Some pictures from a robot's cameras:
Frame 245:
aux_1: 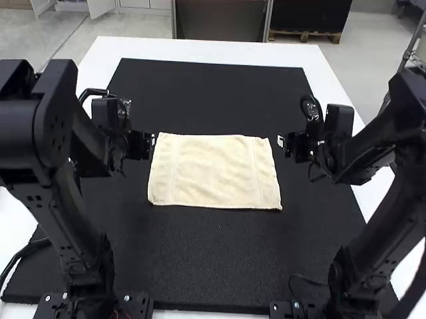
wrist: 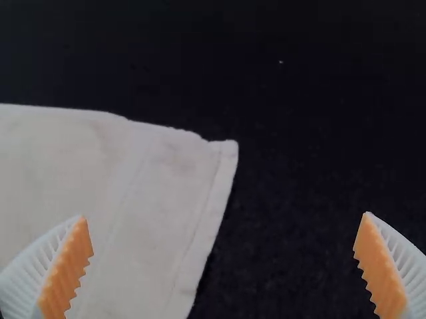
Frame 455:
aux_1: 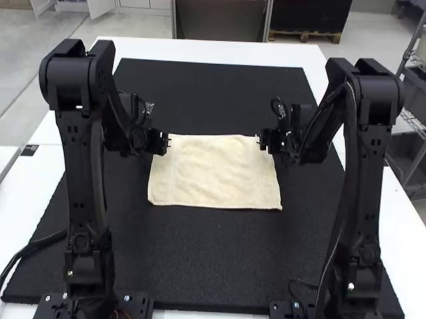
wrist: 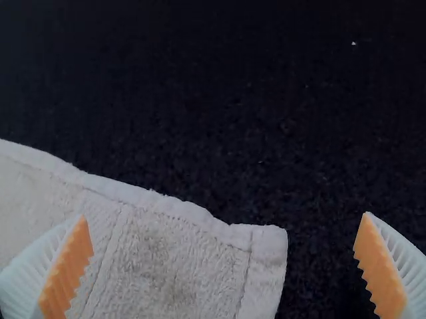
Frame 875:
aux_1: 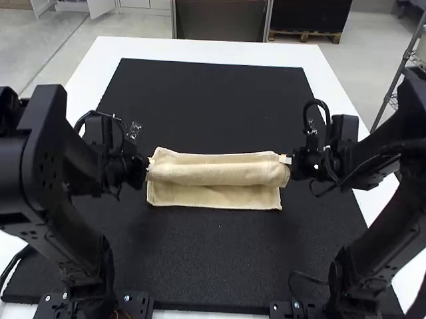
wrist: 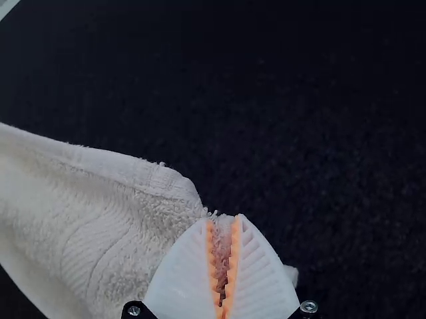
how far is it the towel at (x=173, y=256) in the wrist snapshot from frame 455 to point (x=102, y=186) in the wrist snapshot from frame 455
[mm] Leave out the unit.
47
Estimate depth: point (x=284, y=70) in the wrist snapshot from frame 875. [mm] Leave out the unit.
261
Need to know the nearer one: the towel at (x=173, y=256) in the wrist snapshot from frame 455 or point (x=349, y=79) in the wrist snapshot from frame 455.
towel at (x=173, y=256) in the wrist snapshot from frame 455
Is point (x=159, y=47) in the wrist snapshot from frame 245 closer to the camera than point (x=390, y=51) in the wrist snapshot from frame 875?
no
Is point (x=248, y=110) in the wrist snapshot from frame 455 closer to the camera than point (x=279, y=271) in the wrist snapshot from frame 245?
yes
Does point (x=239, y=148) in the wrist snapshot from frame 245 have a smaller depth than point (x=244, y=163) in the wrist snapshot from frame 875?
no
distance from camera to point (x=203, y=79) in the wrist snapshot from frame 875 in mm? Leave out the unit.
280
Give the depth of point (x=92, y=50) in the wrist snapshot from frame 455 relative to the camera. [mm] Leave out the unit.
219
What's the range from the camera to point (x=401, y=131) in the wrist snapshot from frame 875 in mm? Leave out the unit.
208
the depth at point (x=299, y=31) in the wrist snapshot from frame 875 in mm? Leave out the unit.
281
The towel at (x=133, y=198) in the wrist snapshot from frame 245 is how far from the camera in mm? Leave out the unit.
254
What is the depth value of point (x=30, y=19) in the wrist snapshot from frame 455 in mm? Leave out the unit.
277
